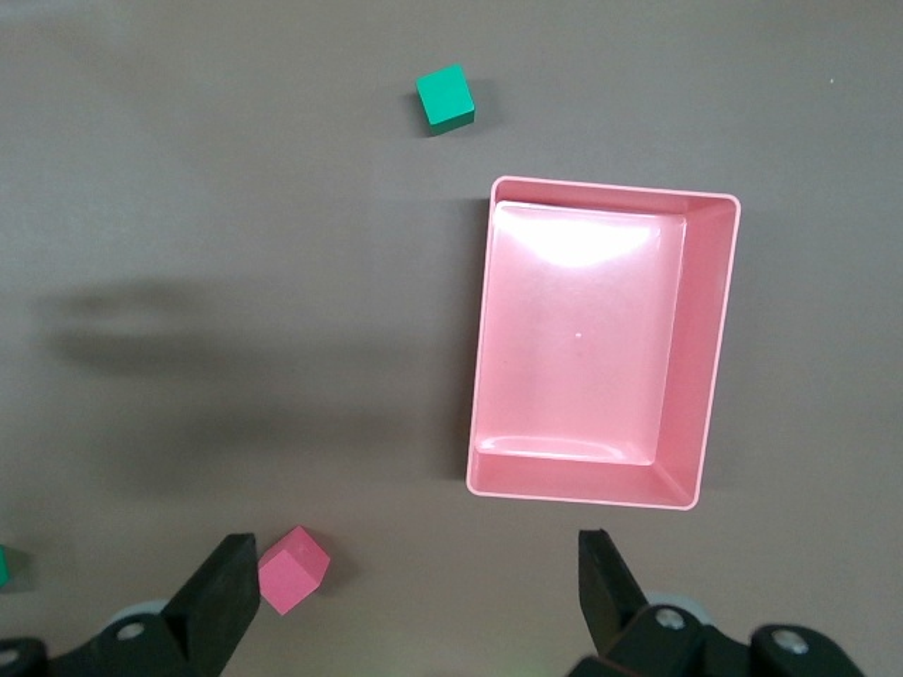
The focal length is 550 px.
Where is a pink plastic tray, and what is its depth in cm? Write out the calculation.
Pixel: (607, 282)
Endpoints: (481, 334), (717, 354)
Size in pixels = √((717 − 481)² + (354 − 334)²) = 237 px
Real size ≈ 25.5 cm
Depth = focal length × real size / size in pixels = 550 × 25.5 / 237 = 59.2 cm
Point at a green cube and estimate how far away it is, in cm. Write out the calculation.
Pixel: (443, 90)
Endpoints: (424, 106), (468, 92)
Size in pixels = √((468 − 424)² + (106 − 92)²) = 46 px
Real size ≈ 4.8 cm
Depth = focal length × real size / size in pixels = 550 × 4.8 / 46 = 57.4 cm
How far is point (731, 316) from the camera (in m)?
0.64
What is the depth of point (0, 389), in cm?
66.5
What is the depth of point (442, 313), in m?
0.64
